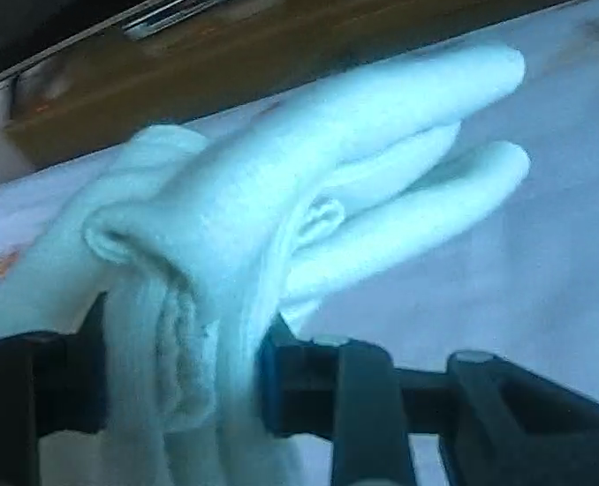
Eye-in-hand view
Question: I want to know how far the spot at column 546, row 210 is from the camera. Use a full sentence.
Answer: The spot at column 546, row 210 lies at roughly 0.300 m from the camera.

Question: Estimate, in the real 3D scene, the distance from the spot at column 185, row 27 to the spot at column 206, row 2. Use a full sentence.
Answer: In the real scene, the spot at column 185, row 27 and the spot at column 206, row 2 are separated by 0.071 m, point to point.

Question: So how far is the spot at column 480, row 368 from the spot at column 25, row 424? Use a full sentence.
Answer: A straight line from the spot at column 480, row 368 to the spot at column 25, row 424 would be 0.063 m long.

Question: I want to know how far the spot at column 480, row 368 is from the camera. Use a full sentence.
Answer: The distance from the camera to the spot at column 480, row 368 comes out to 0.094 m.

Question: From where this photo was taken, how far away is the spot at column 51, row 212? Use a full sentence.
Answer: The camera depth at the spot at column 51, row 212 is 0.568 m.

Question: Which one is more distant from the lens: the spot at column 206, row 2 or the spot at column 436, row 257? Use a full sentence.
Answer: Comparing how far the spot at column 206, row 2 and the spot at column 436, row 257 are from the camera, the farther is the spot at column 206, row 2.

